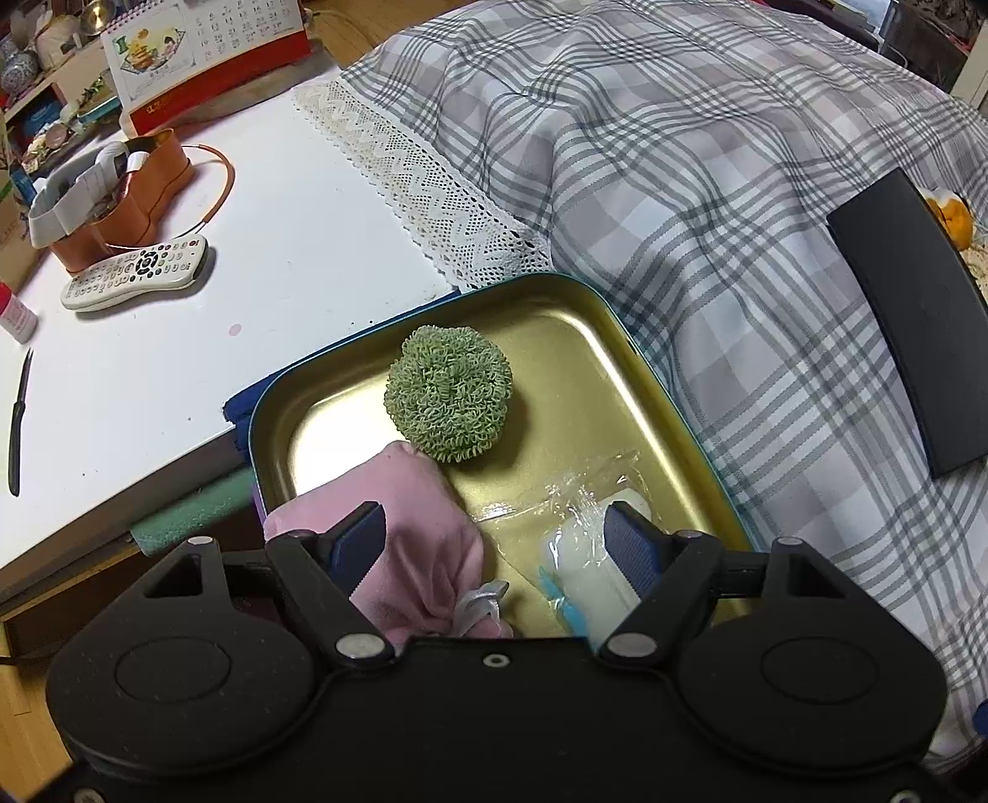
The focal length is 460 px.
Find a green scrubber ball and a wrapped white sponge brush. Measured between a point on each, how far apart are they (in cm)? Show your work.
Green scrubber ball: at (447, 391), depth ≈ 19.7 cm
Wrapped white sponge brush: at (592, 556), depth ≈ 18.8 cm
Offset in the image plane ≈ 9.4 cm
Depth offset = 19.7 - 18.8 = 0.9 cm
Distance = √(offset in the image plane² + depth offset²) = √(9.4² + 0.9²) = 9.4 cm
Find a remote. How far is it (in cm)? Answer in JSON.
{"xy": [136, 271], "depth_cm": 27.8}
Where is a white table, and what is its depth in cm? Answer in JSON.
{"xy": [217, 309], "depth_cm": 28.8}
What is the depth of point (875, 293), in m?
0.18
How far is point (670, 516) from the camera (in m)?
0.22
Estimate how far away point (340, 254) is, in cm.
30.7
